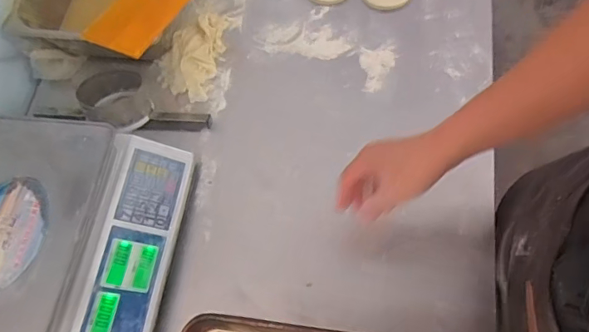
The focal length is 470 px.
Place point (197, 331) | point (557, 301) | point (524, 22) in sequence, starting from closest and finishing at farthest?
point (557, 301), point (197, 331), point (524, 22)

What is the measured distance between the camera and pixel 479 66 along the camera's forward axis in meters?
0.801

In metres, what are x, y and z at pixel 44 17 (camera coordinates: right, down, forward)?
(-0.459, -0.275, 0.926)

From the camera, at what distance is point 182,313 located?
0.716 meters

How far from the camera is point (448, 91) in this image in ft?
2.623

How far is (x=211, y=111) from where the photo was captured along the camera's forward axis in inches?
33.43

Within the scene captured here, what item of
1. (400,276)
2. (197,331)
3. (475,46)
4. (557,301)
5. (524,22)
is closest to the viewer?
(557,301)

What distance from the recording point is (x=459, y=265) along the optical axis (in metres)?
0.687

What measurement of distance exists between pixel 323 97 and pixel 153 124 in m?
0.290

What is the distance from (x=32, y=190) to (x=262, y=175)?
0.323 metres

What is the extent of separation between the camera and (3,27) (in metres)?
0.870

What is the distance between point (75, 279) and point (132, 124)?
25.0 cm

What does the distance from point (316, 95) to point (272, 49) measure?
0.451 feet

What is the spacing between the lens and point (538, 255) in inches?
18.59

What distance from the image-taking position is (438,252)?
2.297 feet

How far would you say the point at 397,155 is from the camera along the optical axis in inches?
20.01

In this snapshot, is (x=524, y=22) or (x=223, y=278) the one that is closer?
(x=223, y=278)

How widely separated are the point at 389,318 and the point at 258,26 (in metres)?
0.567

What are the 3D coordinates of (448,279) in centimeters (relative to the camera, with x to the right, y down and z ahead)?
(22.6, 16.6, 68.5)

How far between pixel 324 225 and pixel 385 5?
43.7 cm

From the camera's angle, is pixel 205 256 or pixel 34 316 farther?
pixel 205 256

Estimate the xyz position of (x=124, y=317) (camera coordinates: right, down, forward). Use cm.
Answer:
(-22.6, 20.2, 68.0)

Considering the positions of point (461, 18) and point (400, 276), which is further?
point (461, 18)
